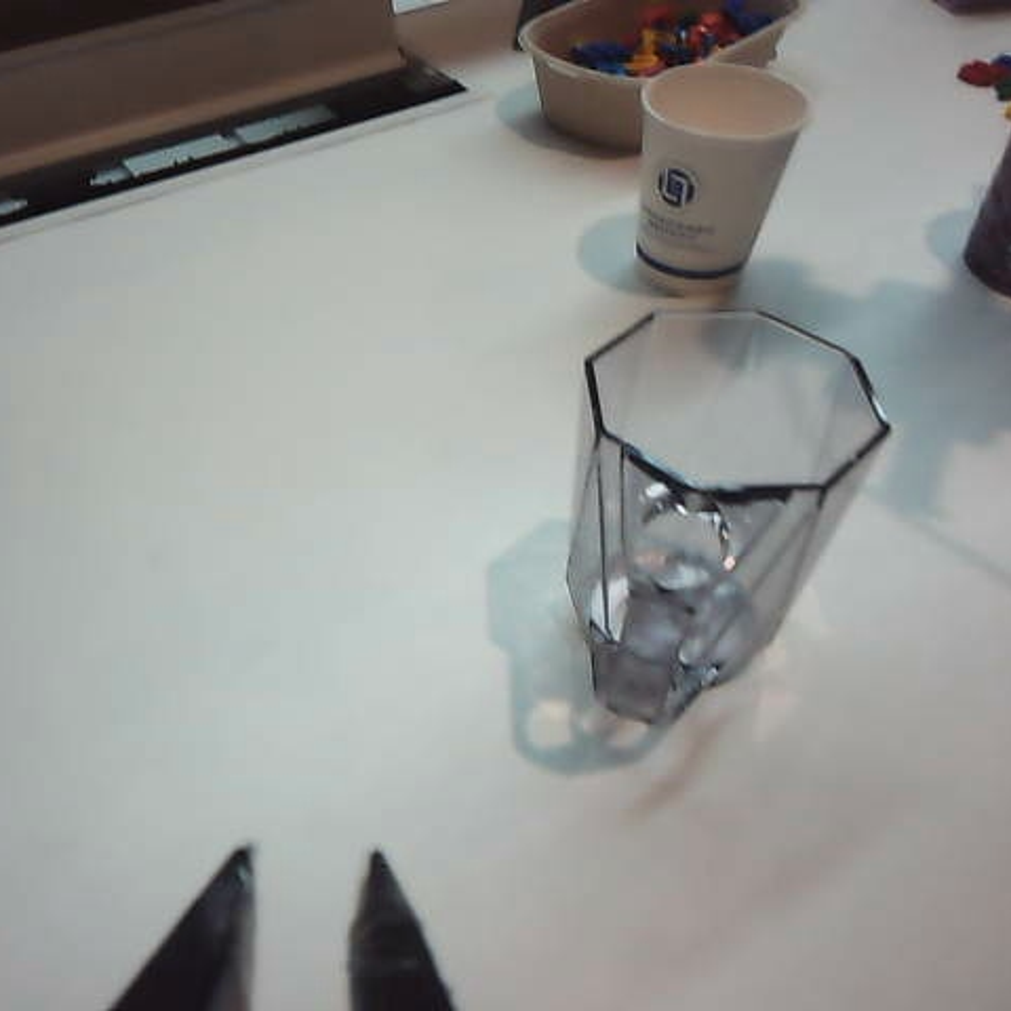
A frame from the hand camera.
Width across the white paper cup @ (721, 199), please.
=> 58mm
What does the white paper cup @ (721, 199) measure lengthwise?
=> 99mm
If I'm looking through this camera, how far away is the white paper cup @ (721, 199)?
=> 419mm
